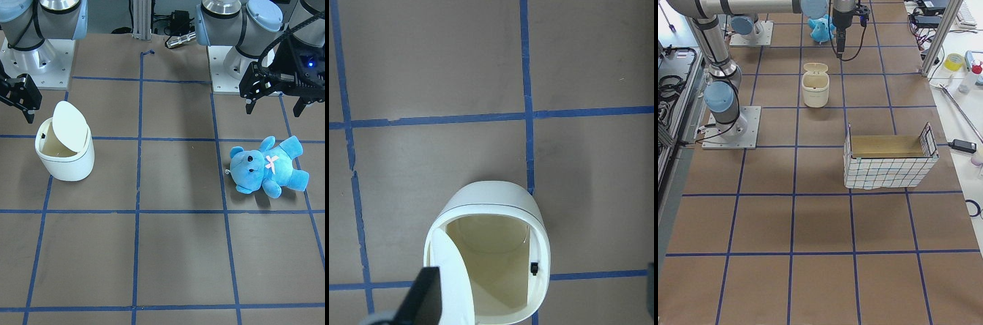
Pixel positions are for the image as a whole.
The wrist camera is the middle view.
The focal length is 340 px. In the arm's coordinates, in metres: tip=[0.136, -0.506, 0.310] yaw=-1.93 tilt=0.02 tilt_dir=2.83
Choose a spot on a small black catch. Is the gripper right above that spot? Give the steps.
Small black catch: pixel (533, 269)
Where the gripper would land: (525, 166)
Error right in the picture ~ 0.003 m
Error up in the picture ~ -0.085 m
Picture right, in the arm's axes = (cos(yaw), sin(yaw)) = (cos(-1.93), sin(-1.93)) = (-0.352, -0.936)
Picture up, in the arm's axes = (-sin(yaw), cos(yaw)) = (0.936, -0.352)
Move = error right * picture right + error up * picture up = 0.003 * (-0.352, -0.936) + (-0.085) * (0.936, -0.352) = (-0.081, 0.027) m
New position = tip + move = (0.136, -0.506) + (-0.081, 0.027) = (0.055, -0.479) m
Distance to move = sqrt((-0.081)**2 + 0.027**2) = 0.085 m
Lined up (within 0.02 m)? 0.085 >= 0.02, so no
